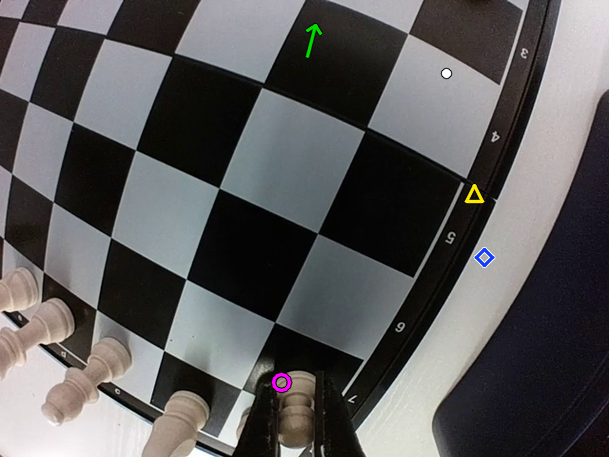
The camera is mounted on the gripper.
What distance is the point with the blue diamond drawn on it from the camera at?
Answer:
4.1 in.
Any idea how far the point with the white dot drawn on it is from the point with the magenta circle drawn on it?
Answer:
4.2 in.
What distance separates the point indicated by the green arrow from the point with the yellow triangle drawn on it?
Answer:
2.7 in.
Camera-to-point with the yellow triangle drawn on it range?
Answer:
3.4 in.
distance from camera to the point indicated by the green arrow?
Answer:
3.2 in.
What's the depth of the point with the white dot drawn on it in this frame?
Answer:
3.2 in.
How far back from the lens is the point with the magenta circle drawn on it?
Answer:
3.9 in.
